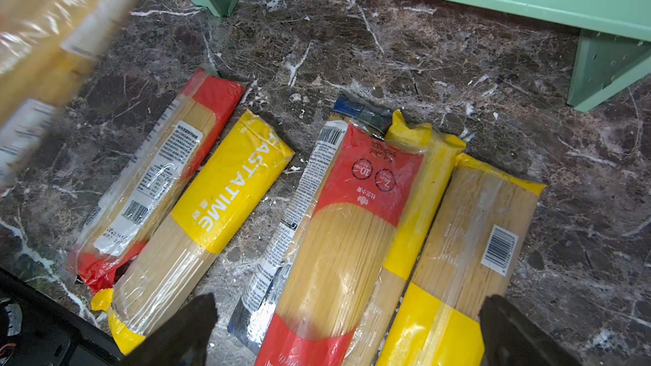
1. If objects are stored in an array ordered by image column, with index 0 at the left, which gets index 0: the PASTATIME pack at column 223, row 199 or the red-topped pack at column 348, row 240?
the PASTATIME pack
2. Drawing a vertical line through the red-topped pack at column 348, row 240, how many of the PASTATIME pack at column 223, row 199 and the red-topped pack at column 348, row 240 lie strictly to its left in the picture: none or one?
one
